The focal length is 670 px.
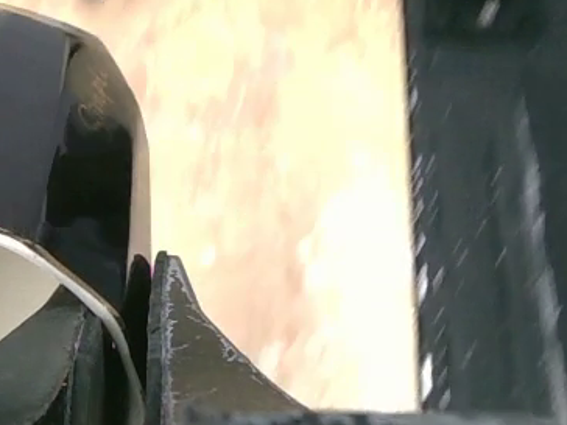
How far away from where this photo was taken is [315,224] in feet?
1.219

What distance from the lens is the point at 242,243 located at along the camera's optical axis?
14.24 inches

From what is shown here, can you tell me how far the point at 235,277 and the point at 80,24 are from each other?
19.1 cm

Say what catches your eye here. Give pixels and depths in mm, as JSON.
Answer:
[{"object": "mug", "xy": [13, 122], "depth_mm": 113}]

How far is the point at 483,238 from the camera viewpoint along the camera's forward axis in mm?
377

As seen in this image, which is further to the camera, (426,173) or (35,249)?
(426,173)

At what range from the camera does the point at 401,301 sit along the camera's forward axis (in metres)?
0.361

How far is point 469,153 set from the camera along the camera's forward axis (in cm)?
39.6

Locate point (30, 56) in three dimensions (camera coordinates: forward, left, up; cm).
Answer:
(13.3, 5.3, 3.3)

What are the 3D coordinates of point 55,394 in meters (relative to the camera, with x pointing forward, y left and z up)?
(0.072, 0.025, -0.020)

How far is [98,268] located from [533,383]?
295 mm

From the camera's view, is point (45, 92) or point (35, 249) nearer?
point (35, 249)

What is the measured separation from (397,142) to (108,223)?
0.304 m

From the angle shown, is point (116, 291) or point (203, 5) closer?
point (116, 291)

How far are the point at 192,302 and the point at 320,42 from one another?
0.334 meters

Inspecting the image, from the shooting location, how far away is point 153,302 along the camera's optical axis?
109mm

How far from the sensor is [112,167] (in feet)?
0.405

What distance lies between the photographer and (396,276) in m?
0.367
